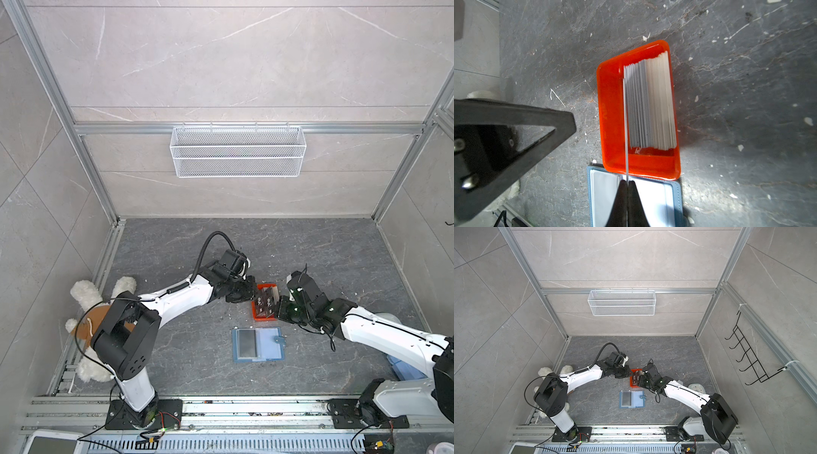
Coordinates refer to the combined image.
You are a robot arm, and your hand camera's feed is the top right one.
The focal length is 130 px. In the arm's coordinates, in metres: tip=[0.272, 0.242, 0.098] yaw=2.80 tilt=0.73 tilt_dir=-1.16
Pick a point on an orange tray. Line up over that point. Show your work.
Orange tray: pixel (609, 117)
Going straight down, the gripper lands at: (660, 156)
Error right in the image ≈ -0.063 m
Error up in the image ≈ 0.049 m
Image right, in the arm's axes = (cos(yaw), sin(yaw)) = (cos(2.80), sin(2.80)) = (-0.942, 0.335)
Image up, in the arm's axes = (-sin(yaw), cos(yaw)) = (-0.335, -0.942)
Move = error right × image right + error up × image up = -0.063 × (-0.942, 0.335) + 0.049 × (-0.335, -0.942) = (0.043, -0.067) m
Goal = tip + move = (0.272, 0.242) + (0.043, -0.067) = (0.315, 0.175) m
Distance to move = √(0.043² + (-0.067)²) = 0.080 m
Lined up to begin with (within 0.02 m)? 0.080 ≥ 0.02, so no
